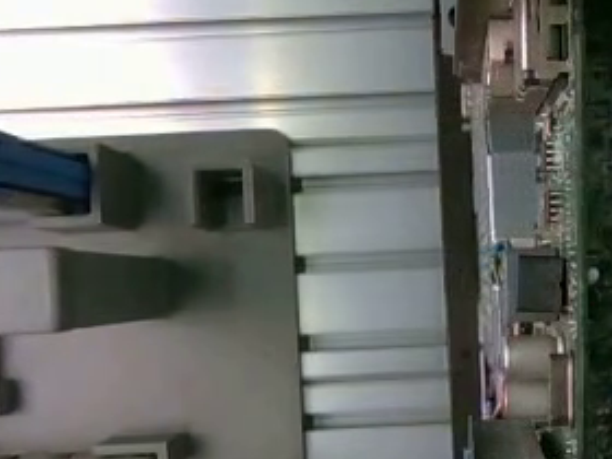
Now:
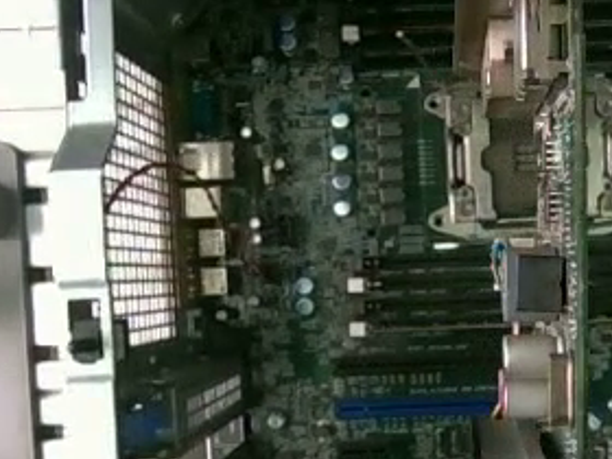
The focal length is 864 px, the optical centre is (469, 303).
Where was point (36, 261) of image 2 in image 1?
[299, 250]
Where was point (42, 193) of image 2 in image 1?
[305, 182]
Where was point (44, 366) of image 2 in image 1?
[310, 355]
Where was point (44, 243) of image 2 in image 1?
[312, 232]
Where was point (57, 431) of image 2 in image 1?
[319, 421]
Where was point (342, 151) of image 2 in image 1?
out of view
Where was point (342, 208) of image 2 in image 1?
out of view
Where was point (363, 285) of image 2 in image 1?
out of view
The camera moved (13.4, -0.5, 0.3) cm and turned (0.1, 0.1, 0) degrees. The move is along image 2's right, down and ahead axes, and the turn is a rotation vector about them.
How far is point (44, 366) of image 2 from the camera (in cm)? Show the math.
In image 1: (310, 355)
Lens distortion: small
Without the rotation = (310, 355) rotated by (-0.1, -0.1, 0) degrees = (308, 357)
Shift in x = 308 - 44 = 264 px
Pixels from centre = 308 - 469 = -161 px
Depth = (focal length * move right - pixels from centre * move ahead) / shift = (864 * 13.4 - (-161) * 0.3) / 264 = (11577.6 - (-48.3)) / 264 = 11625.9 / 264 = 44.0 cm
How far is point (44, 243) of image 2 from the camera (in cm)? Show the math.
In image 1: (312, 232)
Lens distortion: small
Without the rotation = (312, 232) rotated by (-0.1, -0.1, 0) degrees = (310, 233)
Shift in x = 310 - 44 = 266 px
Pixels from centre = 310 - 469 = -159 px
Depth = (focal length * move right - pixels from centre * move ahead) / shift = (864 * 13.4 - (-159) * 0.3) / 266 = (11577.6 - (-47.7)) / 266 = 11625.3 / 266 = 43.7 cm
